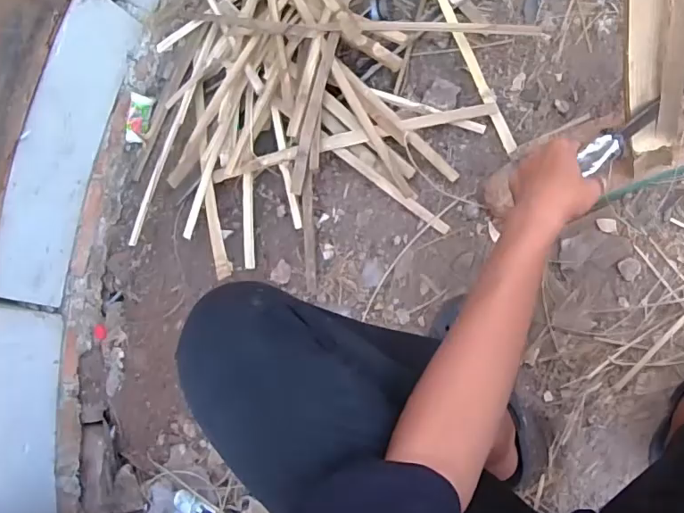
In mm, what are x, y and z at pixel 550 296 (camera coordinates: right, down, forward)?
(293, 58, 734)

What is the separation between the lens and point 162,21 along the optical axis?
1107mm

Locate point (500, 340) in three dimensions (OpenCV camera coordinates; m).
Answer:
(0.123, 0.066, 0.415)

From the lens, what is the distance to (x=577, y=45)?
762 mm

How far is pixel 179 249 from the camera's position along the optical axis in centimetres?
99.0

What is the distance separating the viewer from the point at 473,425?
393mm

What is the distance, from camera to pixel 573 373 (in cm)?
70.7

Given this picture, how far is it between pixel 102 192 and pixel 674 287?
1.114 metres

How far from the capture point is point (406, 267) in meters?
0.840

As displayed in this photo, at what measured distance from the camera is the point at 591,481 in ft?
2.184

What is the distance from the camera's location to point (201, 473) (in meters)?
0.971

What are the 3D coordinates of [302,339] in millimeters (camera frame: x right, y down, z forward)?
(-30, 59, 397)

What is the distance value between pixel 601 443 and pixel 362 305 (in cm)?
41.1

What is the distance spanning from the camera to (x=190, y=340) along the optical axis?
40.2 cm
